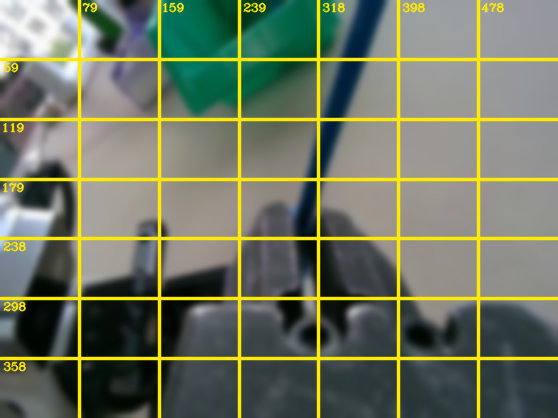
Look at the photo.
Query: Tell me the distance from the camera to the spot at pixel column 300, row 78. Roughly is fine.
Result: 253 millimeters
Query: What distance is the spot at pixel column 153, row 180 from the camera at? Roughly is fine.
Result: 315 millimeters
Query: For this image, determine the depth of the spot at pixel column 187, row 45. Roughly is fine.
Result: 269 millimeters
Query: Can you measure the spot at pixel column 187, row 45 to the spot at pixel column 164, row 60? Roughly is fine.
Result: 32 millimeters
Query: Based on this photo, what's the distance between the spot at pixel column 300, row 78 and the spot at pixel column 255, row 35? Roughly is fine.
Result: 44 millimeters
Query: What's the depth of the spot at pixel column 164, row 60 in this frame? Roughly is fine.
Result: 248 millimeters
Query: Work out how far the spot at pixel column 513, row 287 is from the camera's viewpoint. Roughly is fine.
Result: 117 millimeters
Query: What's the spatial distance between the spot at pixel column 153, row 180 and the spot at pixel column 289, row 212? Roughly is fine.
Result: 254 millimeters
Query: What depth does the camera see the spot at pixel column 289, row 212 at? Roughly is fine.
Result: 90 millimeters
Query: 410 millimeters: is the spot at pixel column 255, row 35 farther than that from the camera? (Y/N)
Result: N
